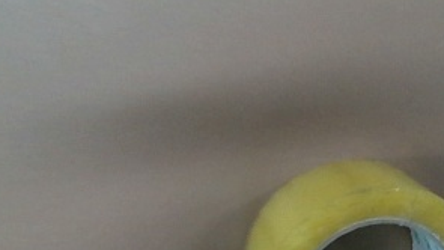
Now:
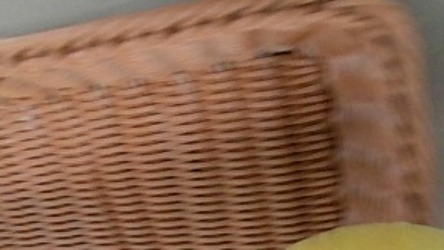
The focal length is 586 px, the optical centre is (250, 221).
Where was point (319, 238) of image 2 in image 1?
moved
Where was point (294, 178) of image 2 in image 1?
out of view
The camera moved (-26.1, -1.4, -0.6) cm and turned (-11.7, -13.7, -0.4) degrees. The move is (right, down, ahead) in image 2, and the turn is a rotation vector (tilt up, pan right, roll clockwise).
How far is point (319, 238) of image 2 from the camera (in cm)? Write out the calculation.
Match in image 1: it moved, so can't triangulate
Estimated depth ≈ 15.8 cm
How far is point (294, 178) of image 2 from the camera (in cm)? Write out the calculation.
Match in image 1: out of view, so can't triangulate
Estimated depth ≈ 32.2 cm
